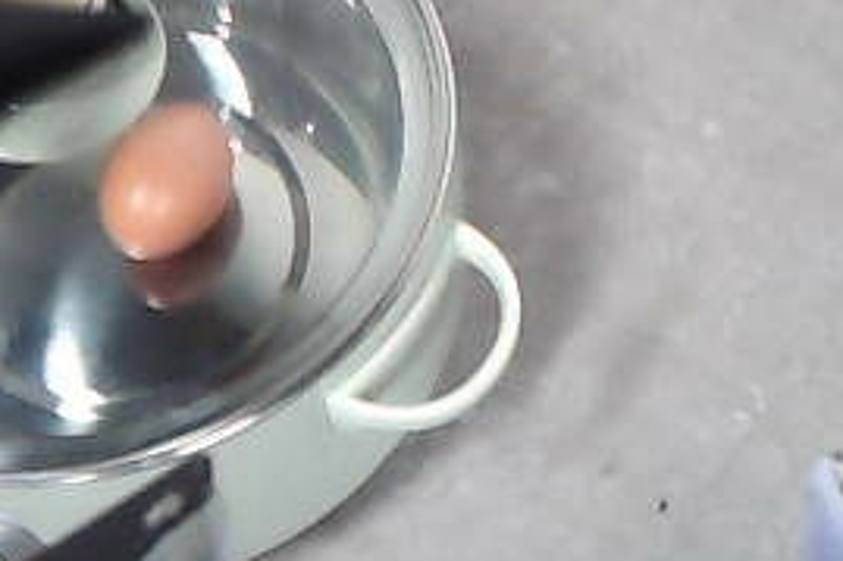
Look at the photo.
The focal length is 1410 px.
The width of the egg at pixel x=167, y=177 is 4.3 centimeters.
The camera depth at the egg at pixel x=167, y=177 is 48.1 centimeters.
